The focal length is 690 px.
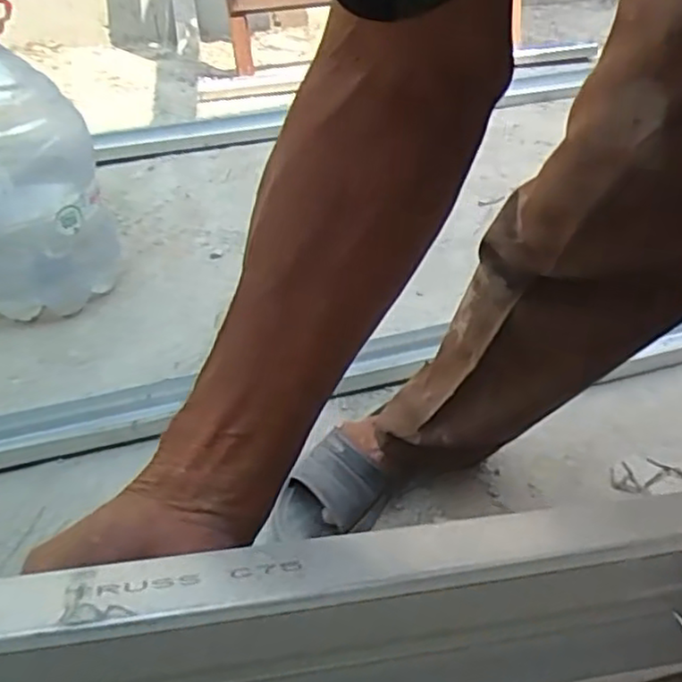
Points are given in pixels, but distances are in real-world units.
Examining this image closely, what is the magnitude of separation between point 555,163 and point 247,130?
1.409 m

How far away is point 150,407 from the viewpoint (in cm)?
97.9

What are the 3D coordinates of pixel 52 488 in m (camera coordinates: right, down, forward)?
(-0.358, 0.182, 0.881)

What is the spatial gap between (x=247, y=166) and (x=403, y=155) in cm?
143.2

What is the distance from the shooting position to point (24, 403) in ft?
3.369

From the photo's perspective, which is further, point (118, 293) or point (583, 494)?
point (118, 293)

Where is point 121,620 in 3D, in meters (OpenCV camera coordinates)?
(-0.077, 0.098, 0.248)

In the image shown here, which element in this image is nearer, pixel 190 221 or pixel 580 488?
pixel 580 488

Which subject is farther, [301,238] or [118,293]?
[118,293]

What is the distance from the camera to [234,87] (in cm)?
212.4

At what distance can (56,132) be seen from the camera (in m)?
1.067

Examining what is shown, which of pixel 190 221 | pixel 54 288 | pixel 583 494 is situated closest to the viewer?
pixel 583 494

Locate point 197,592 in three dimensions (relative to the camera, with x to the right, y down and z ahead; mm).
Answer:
(-53, 94, 263)

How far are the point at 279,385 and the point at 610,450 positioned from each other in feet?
2.301

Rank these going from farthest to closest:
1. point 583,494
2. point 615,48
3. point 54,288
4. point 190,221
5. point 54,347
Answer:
point 190,221 → point 54,288 → point 54,347 → point 583,494 → point 615,48

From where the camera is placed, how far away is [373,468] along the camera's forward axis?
811mm

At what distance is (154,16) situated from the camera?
8.191 feet

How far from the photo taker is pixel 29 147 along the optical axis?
1021 mm

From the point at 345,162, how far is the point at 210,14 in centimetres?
251.9

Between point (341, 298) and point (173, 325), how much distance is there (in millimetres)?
910

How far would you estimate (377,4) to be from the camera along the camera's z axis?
0.894 feet

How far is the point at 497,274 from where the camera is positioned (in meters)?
0.629

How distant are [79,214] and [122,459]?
425mm
